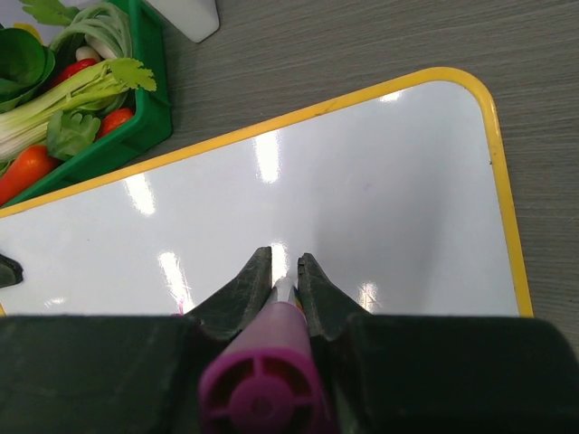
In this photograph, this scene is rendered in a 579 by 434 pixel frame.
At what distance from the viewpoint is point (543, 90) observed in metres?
0.264

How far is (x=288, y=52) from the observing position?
393 mm

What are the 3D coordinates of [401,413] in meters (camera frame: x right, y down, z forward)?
(0.009, 0.016, 0.029)

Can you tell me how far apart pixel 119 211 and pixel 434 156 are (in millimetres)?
184

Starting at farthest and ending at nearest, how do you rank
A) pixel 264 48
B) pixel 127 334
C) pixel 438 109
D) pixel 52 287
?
pixel 264 48, pixel 52 287, pixel 438 109, pixel 127 334

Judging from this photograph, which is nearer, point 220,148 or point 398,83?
point 398,83

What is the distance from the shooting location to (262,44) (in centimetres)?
41.4

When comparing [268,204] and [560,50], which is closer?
[268,204]

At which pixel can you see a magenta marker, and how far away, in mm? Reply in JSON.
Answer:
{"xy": [262, 384], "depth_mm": 49}

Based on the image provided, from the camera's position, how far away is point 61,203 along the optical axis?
0.229 meters

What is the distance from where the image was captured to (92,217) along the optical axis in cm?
22.6

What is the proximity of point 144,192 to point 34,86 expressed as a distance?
36.2 centimetres

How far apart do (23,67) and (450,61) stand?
1.656 ft

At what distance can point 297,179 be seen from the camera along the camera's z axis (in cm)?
18.5

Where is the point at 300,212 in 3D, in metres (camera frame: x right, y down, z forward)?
(0.005, -0.003, 0.190)

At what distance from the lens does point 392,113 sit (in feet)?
0.539

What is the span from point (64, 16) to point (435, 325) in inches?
25.44

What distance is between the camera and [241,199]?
196 millimetres
